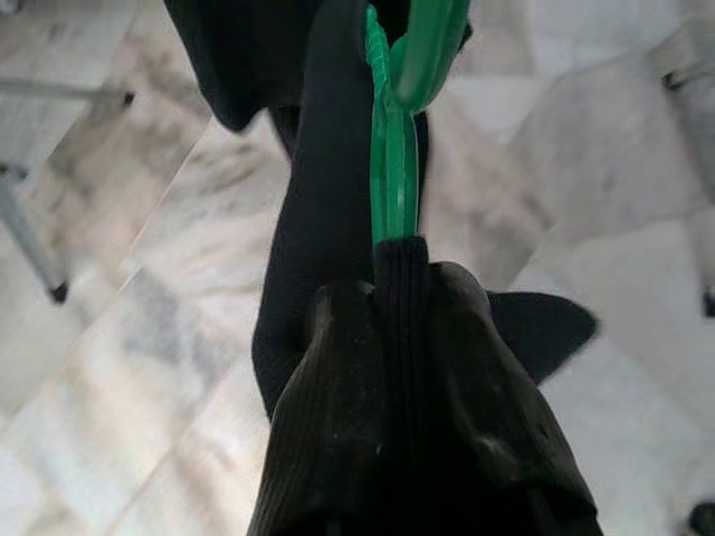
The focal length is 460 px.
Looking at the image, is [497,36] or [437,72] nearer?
[437,72]

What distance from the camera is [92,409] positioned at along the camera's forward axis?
77.1cm

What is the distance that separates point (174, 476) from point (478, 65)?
2.927ft

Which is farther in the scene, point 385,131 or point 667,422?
point 667,422

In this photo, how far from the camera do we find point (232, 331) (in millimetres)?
774

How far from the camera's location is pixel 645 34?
0.84m

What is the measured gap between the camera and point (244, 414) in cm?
71.7

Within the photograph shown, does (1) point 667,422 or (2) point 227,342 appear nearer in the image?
(1) point 667,422

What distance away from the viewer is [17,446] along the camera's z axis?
2.549 ft

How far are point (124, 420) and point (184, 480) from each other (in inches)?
5.93

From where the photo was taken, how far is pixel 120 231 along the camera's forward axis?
0.88 meters

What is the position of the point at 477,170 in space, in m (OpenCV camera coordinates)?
(0.204, -0.168, 0.801)

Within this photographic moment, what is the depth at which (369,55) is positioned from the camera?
12.4cm

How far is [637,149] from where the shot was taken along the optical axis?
78.3 cm

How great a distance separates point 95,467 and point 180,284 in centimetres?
32.2

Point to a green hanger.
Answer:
[391, 144]

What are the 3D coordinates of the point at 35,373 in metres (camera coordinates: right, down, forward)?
(-0.585, 0.193, 0.817)

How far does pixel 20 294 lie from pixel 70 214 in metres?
0.18
